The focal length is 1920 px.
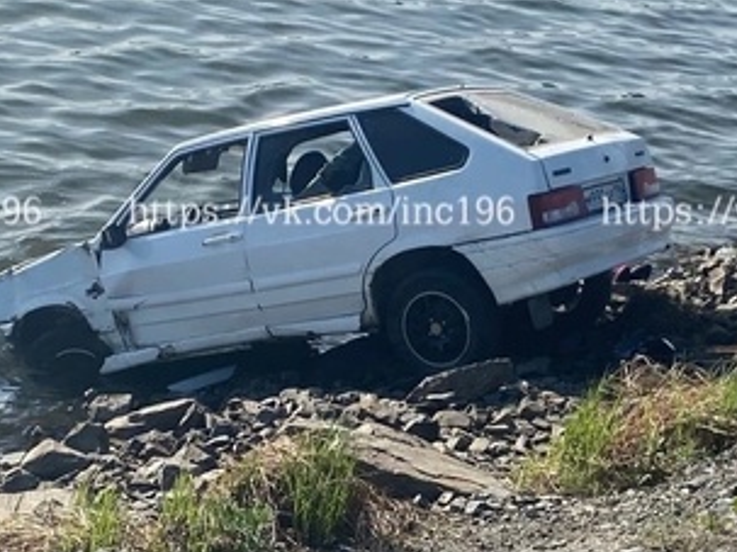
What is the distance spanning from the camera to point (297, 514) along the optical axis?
8432mm

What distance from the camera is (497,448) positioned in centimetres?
1076

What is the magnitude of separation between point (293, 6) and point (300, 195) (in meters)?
10.2

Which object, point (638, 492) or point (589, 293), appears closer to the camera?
point (638, 492)

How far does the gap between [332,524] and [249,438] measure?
3044 millimetres

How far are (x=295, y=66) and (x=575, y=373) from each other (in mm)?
8803

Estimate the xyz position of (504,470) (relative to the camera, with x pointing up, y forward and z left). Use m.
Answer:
(-1.04, 10.22, -0.73)

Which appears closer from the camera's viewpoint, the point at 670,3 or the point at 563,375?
the point at 563,375

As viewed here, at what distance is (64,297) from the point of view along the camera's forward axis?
13327 millimetres

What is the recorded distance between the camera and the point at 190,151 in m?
12.9

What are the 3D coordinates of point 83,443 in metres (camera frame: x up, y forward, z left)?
(-1.05, 11.91, 1.78)

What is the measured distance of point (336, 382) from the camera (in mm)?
12719

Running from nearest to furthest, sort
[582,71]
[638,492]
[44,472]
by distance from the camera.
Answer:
1. [638,492]
2. [44,472]
3. [582,71]

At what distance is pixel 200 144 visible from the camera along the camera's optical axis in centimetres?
1282

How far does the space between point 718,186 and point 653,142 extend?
127 cm

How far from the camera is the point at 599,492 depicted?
916 cm

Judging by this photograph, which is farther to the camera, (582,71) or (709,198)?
(582,71)

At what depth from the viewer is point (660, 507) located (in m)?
8.56

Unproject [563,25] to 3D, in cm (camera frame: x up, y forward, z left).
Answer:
(302, 2331, -235)

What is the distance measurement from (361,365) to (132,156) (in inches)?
221

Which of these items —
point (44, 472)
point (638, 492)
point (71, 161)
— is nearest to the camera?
point (638, 492)

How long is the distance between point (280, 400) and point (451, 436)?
1655mm

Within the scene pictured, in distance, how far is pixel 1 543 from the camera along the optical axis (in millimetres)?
8319
